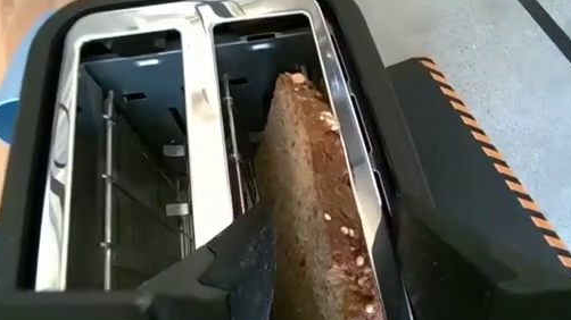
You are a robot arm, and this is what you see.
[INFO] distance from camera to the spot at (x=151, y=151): 17.7 cm
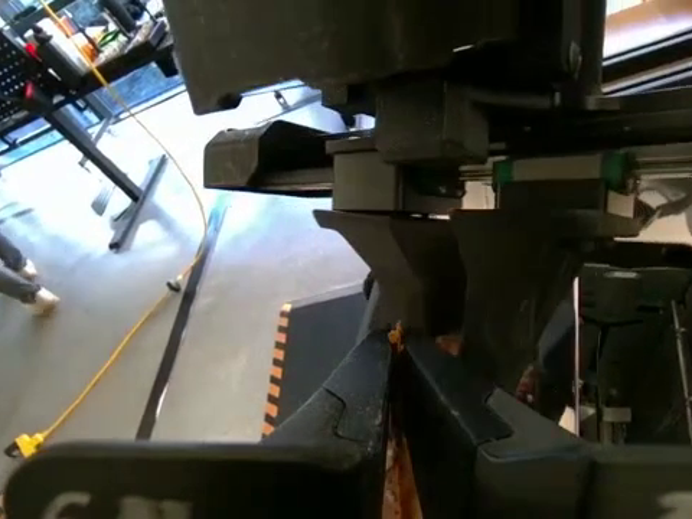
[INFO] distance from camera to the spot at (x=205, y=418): 150.5 cm
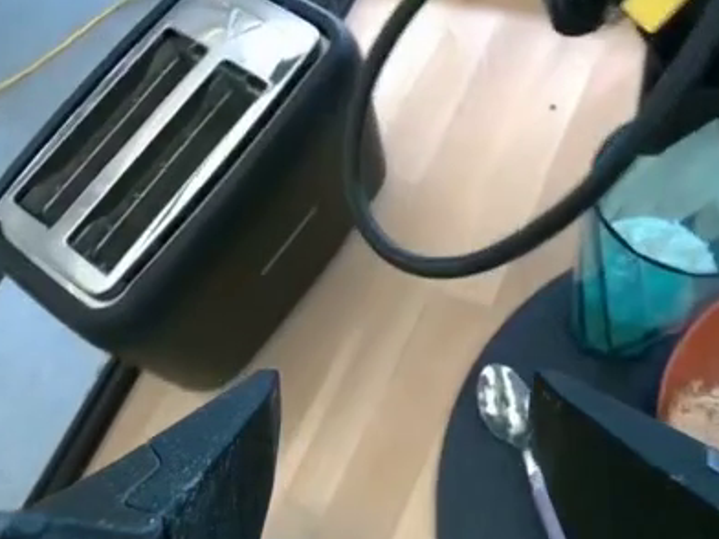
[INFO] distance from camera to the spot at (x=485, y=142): 49.0 cm
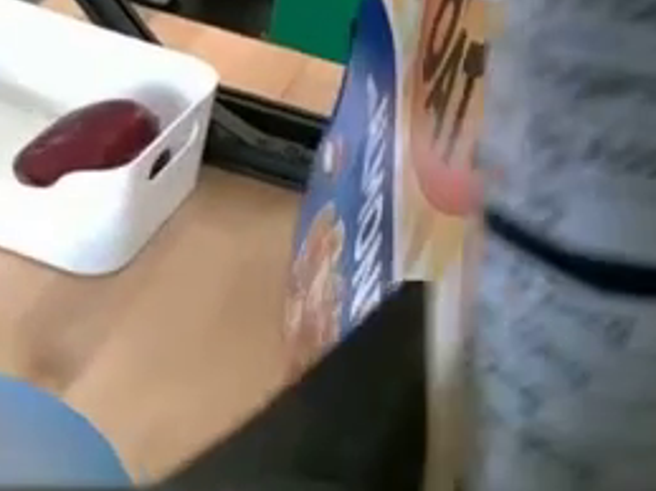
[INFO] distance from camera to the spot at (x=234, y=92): 62.6 cm
